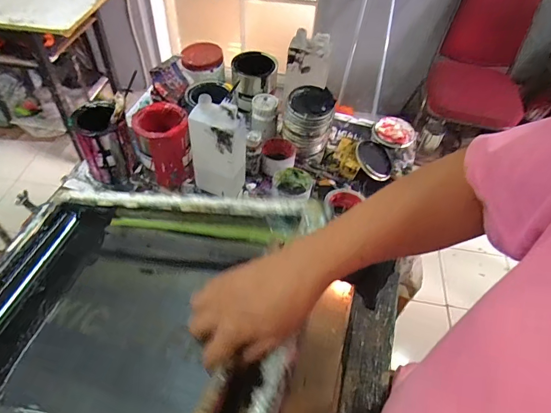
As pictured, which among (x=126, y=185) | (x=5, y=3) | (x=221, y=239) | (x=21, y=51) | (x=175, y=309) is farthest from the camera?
(x=5, y=3)

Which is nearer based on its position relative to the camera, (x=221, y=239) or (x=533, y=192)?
(x=533, y=192)

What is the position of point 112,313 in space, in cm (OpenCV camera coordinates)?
(-24.2, 16.0, 54.3)

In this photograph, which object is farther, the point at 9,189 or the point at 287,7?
the point at 287,7

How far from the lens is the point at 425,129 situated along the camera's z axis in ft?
6.93

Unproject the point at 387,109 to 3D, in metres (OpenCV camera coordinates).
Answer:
(0.769, -0.669, 2.618)

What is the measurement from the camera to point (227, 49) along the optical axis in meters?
2.39

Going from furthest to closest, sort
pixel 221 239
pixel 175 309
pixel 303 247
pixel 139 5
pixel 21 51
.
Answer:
pixel 139 5 > pixel 21 51 > pixel 221 239 > pixel 175 309 > pixel 303 247

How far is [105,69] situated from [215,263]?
2.00 meters

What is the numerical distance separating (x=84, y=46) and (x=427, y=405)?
96.12 inches

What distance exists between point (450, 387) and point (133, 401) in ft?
1.19

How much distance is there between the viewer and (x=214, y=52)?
0.92 m

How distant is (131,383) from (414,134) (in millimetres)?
857

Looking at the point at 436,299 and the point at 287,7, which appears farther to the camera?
the point at 287,7

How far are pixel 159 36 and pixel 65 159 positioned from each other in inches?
38.65

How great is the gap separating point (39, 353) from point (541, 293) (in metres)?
0.60

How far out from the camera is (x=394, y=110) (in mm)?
2616

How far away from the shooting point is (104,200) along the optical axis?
682 mm

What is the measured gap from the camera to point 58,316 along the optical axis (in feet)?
1.82

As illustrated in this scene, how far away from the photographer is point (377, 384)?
2.001ft

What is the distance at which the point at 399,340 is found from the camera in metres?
1.64

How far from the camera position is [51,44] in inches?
61.32

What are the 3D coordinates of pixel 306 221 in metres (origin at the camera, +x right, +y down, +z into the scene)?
(0.045, 0.022, 0.545)
